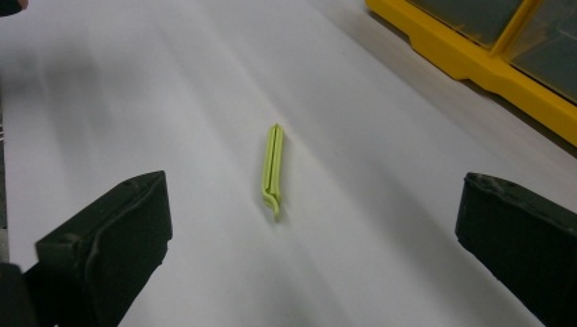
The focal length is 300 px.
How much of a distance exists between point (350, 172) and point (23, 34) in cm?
33.9

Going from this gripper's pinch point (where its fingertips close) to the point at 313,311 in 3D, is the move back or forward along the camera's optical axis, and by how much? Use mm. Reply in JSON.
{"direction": "forward", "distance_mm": 36}

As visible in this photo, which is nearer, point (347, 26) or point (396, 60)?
point (396, 60)

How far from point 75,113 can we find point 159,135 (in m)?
0.075

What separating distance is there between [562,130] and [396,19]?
0.504ft

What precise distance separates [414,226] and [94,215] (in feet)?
0.528

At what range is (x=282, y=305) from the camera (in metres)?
0.150

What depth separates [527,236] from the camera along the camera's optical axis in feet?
0.222

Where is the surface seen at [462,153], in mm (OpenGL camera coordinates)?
(119, 7, -200)

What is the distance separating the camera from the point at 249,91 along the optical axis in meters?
0.237

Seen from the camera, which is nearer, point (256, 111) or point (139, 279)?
point (139, 279)

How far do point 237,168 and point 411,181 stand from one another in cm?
11.3

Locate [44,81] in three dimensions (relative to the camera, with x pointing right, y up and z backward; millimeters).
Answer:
(-207, 71, -249)

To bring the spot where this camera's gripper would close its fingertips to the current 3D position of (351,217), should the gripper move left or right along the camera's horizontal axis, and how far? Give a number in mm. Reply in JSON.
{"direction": "right", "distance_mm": 29}

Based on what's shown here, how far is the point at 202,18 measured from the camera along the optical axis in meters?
0.297

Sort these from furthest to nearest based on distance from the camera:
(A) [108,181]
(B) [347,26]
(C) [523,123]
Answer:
(B) [347,26] → (C) [523,123] → (A) [108,181]

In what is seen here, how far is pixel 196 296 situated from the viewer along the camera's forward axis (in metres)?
0.153

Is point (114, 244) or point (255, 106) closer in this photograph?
point (114, 244)

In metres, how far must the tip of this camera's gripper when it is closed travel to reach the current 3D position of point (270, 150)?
0.086

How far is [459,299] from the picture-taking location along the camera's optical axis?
150 mm

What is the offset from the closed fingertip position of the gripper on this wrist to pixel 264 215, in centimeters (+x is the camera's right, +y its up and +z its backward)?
(-2.3, -2.3, -6.5)

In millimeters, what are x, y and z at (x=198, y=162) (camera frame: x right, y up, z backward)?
(-60, 1, -200)

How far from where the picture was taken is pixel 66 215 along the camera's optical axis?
179 mm

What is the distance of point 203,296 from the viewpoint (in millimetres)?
153

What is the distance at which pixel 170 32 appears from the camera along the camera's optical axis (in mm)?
285

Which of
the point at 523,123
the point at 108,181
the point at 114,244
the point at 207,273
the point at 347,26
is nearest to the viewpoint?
the point at 114,244

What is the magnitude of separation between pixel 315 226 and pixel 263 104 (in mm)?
106
